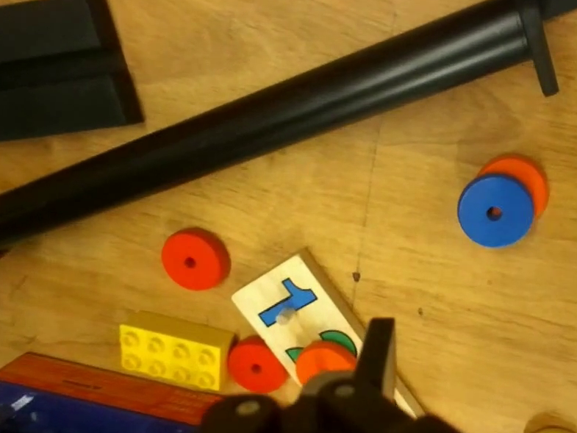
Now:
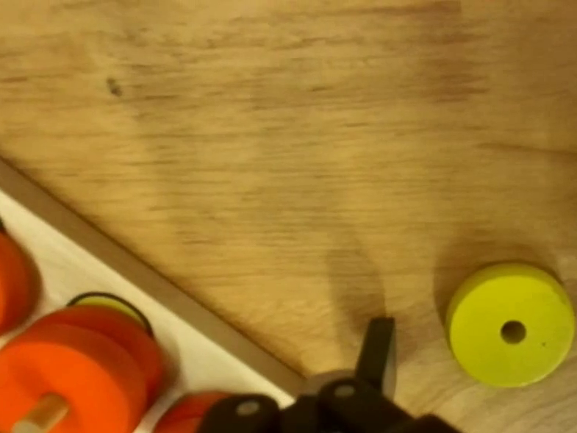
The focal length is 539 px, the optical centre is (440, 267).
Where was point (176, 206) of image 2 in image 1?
[422, 357]
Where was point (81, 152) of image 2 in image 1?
hidden
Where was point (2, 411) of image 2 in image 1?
hidden
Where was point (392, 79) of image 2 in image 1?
[538, 343]
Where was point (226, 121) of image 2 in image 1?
[460, 335]
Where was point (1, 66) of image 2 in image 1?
[376, 288]
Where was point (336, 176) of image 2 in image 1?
[498, 369]
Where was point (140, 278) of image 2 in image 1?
[396, 383]
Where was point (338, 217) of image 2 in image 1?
[491, 384]
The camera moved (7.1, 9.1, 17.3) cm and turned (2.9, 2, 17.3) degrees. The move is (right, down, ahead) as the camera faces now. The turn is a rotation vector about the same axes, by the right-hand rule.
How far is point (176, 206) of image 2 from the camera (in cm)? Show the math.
Same point in image 1: (422, 357)
Lens distortion: small
Without the rotation = (422, 357) rotated by (-2.9, -2, -17.3) degrees = (435, 389)
Disparity in x = 435 − 176 = 259 px
Pixels from centre = 435 − 440 = -5 px
Depth = (focal length × move right − pixels from centre × move ahead) ÷ disparity = (539 × 7.1 − (-5) × 17.3) ÷ 259 = (3826.9 − (-86.5)) ÷ 259 = 3913.4 ÷ 259 = 15.1 cm
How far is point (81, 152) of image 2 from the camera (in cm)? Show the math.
Same point in image 1: hidden, so can't triangulate
Depth by eye ≈ 14.5 cm
